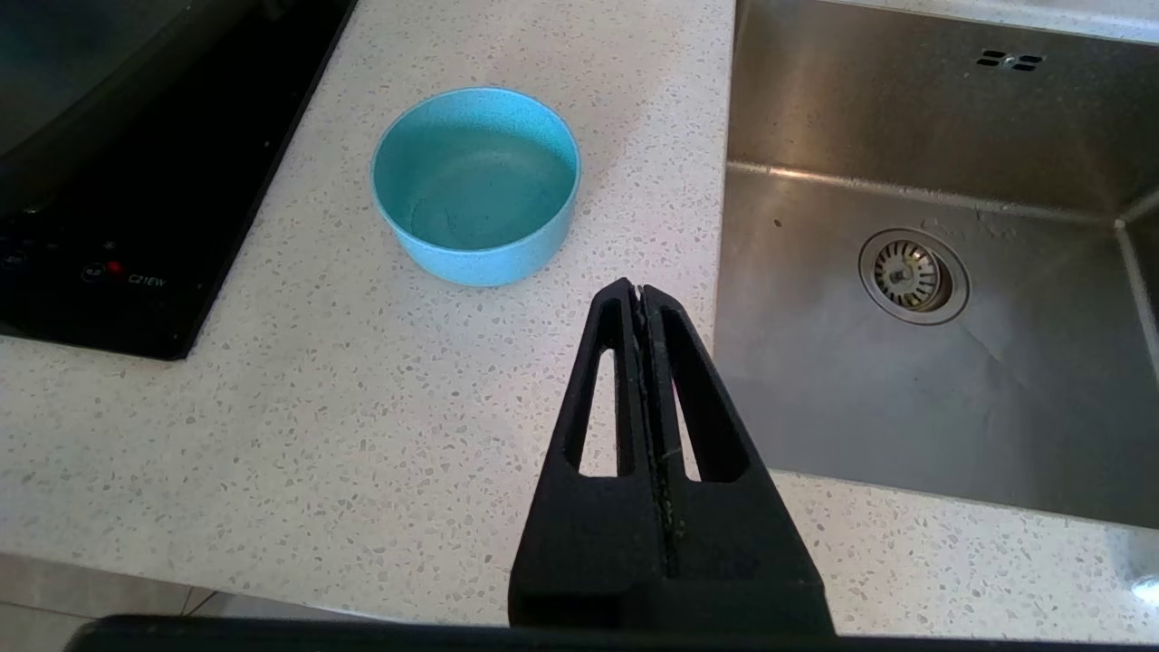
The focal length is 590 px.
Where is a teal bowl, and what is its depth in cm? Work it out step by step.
Pixel: (475, 185)
Endpoints: (453, 282), (491, 87)
Size in the image = √((491 − 453)² + (282 − 87)²) = 199 px
Physical size ≈ 11.1 cm
Depth = focal length × physical size ÷ size in the image = 590 × 11.1 ÷ 199 = 32.9 cm
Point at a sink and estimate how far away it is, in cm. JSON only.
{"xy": [914, 273], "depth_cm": 47.9}
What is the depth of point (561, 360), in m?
0.31
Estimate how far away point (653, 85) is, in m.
0.39
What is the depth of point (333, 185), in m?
0.36
